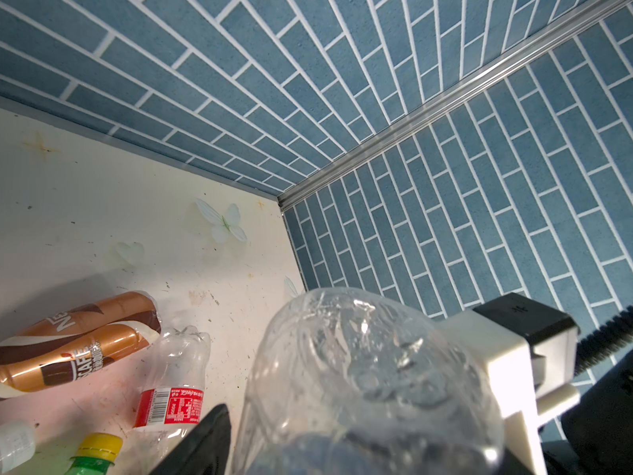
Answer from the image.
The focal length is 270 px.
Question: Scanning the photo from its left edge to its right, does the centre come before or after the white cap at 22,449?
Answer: after

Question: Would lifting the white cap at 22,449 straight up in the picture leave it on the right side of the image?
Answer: no

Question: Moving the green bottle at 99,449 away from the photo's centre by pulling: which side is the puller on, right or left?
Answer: left

